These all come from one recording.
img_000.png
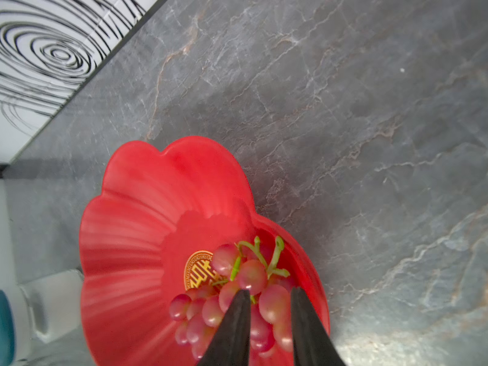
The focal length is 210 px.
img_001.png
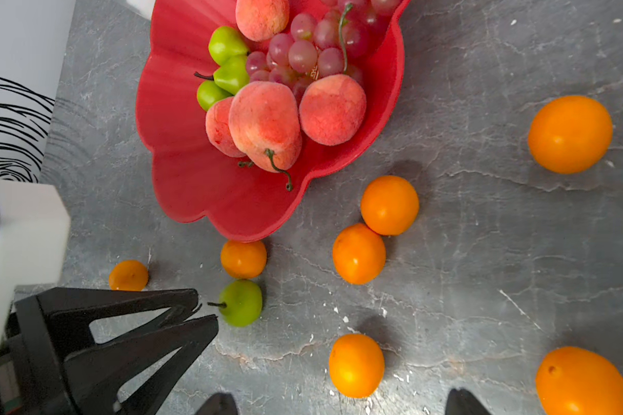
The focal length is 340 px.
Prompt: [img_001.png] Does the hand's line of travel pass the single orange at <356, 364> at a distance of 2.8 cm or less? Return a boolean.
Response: False

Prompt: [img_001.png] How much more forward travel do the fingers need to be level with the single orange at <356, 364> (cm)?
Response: Looks like 6.9 cm.

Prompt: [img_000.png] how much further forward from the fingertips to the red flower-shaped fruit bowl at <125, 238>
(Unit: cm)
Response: 10.4 cm from the fingertips.

